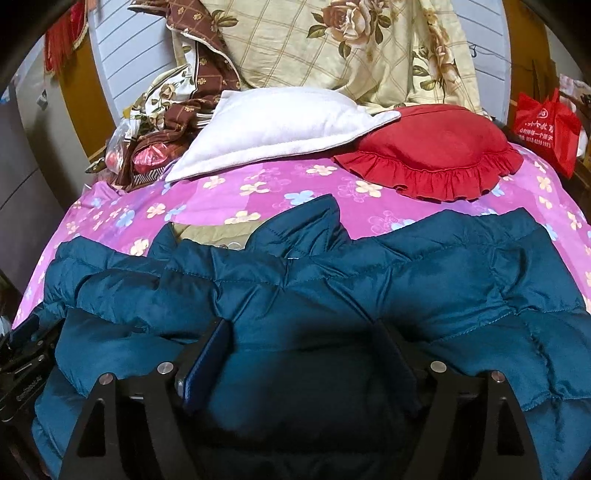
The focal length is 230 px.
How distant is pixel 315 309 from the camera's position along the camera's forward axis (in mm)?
119

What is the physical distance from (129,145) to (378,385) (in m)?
0.813

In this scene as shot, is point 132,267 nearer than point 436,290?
No

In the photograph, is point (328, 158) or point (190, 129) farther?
point (190, 129)

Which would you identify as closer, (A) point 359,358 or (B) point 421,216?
(A) point 359,358

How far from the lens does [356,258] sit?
135 millimetres

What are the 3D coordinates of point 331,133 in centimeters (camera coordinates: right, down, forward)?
(5.3, -20.4, 31.8)

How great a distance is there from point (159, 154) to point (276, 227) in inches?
22.76

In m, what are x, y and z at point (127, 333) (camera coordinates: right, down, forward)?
(-0.109, 0.046, 0.111)

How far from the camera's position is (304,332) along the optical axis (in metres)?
0.113

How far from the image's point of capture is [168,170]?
0.496 m

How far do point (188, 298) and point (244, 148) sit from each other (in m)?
0.316

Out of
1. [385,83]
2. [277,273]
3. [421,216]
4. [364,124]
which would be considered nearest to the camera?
[277,273]

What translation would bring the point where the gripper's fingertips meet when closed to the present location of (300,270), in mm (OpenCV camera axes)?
(1, -32, 11)

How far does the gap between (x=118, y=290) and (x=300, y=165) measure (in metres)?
0.306

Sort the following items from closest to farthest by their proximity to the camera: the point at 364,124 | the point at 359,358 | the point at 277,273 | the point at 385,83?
the point at 359,358
the point at 277,273
the point at 364,124
the point at 385,83

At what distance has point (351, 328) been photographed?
0.373 ft

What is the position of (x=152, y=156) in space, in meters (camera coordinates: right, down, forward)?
(-0.413, -0.303, 0.502)

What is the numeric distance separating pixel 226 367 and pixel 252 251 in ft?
0.296

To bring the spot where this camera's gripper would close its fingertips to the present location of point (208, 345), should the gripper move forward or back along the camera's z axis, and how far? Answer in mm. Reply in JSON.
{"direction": "back", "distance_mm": 41}

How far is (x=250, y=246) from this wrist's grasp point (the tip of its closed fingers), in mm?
73

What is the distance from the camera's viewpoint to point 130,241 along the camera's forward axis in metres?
0.292

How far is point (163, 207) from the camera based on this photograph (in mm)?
334

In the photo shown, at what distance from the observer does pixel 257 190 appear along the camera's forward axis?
31.1 cm

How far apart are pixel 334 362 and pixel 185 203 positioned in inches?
13.14

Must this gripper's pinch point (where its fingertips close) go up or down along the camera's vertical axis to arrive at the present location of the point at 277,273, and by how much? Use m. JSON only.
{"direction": "up", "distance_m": 0.030}

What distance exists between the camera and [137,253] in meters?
0.267
